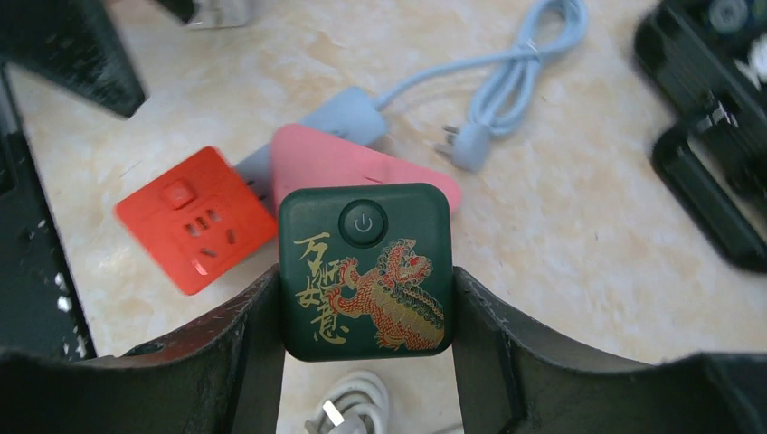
I'm about to grab the dark green socket cube. How wide is it? A rough figure will do.
Answer:
2 in
